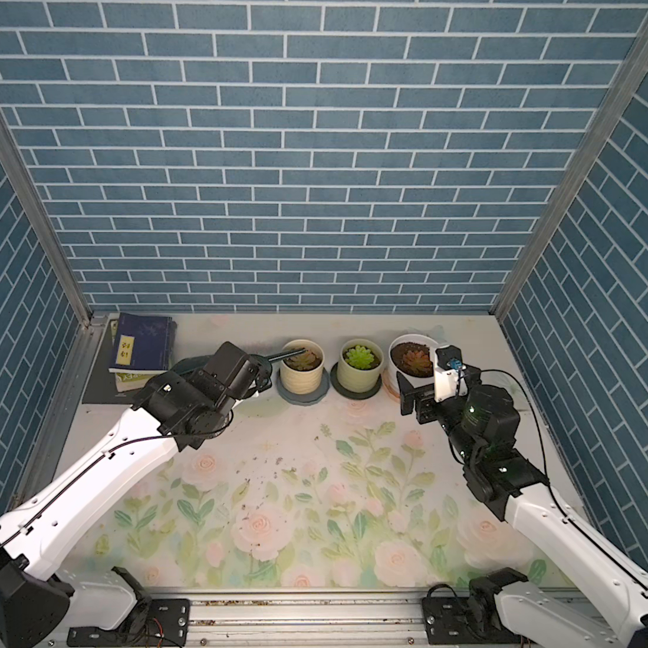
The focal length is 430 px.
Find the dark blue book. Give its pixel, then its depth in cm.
(134, 330), 108.7 cm
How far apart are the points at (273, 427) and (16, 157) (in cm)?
79.6
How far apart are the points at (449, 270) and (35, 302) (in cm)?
104.9
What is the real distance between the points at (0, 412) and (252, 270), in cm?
66.6
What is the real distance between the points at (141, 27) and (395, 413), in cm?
92.5
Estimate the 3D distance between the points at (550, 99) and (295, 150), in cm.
49.9
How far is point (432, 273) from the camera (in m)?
1.17
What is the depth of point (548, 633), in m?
0.56
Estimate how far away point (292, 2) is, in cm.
71.7
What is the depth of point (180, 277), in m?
1.17
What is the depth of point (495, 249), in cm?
111.3
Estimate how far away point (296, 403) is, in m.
1.04
